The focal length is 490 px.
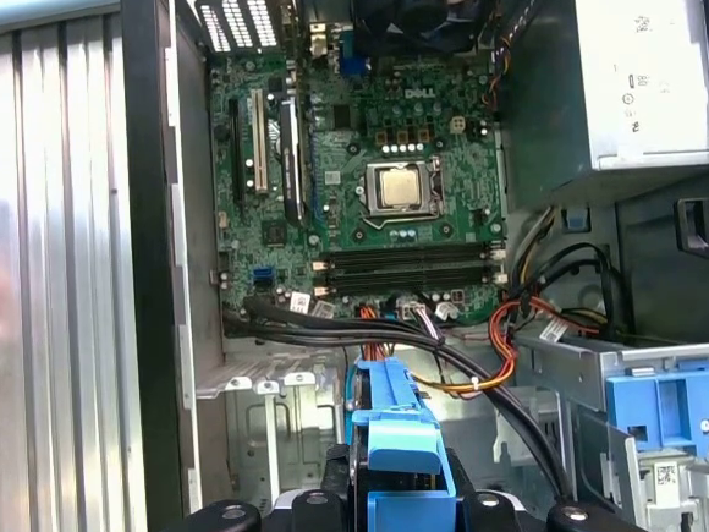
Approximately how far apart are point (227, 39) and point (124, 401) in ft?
1.046

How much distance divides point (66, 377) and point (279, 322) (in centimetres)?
21.9

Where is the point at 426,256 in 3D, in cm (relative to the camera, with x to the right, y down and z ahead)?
(6.1, -0.8, 41.0)

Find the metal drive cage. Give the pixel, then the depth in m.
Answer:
(273, 440), 0.385 m

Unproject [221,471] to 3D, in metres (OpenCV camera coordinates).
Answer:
(-0.106, 0.164, 0.382)

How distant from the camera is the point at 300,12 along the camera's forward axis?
36.9 centimetres

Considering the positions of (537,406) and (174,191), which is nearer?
(174,191)

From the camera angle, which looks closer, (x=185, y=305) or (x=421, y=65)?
(x=185, y=305)

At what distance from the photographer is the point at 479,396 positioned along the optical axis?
1.393ft

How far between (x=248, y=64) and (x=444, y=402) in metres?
0.340

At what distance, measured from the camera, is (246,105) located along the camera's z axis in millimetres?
418

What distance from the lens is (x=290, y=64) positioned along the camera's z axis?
36.0 cm

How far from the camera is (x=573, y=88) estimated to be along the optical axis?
29.1 centimetres

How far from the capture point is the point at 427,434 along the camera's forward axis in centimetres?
11.9

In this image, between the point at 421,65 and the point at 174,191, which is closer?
the point at 174,191

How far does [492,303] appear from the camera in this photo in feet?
1.353

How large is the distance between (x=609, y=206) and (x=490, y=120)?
0.132 m

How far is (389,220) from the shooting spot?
41.2cm
